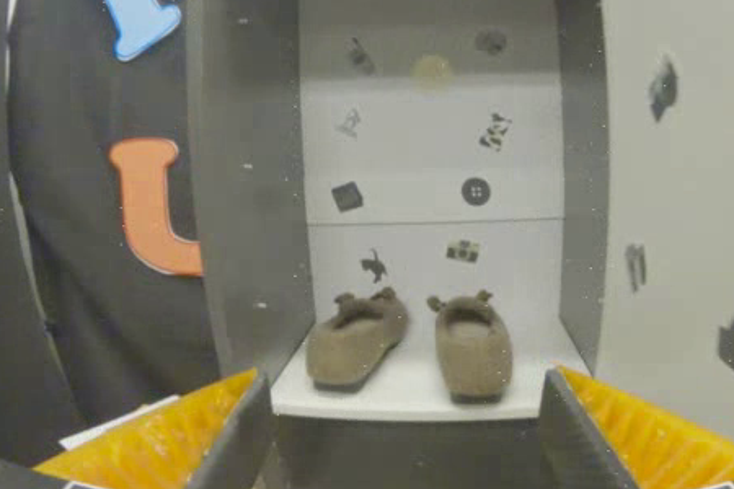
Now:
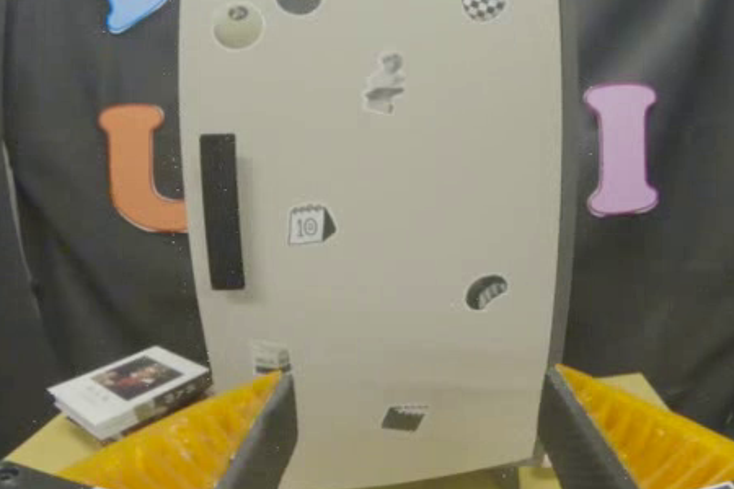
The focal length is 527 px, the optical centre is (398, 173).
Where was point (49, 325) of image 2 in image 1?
[69, 372]
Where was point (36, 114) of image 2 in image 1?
[43, 149]
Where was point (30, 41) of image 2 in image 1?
[34, 69]
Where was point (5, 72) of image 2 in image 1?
[10, 103]
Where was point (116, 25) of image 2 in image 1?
[125, 52]
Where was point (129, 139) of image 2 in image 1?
[143, 175]
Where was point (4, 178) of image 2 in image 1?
[12, 218]
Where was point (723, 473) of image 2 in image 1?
on the gripper
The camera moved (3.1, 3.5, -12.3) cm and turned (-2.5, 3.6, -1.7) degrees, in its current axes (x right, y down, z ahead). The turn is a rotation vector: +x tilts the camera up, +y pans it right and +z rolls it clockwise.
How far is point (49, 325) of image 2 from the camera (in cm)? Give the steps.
Same point in image 1: (69, 372)
Lens distortion: too large to triangulate
Depth by eye ≈ 108.8 cm
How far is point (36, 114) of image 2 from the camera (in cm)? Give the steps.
Same point in image 1: (43, 149)
Lens distortion: too large to triangulate
Depth by eye ≈ 102.0 cm
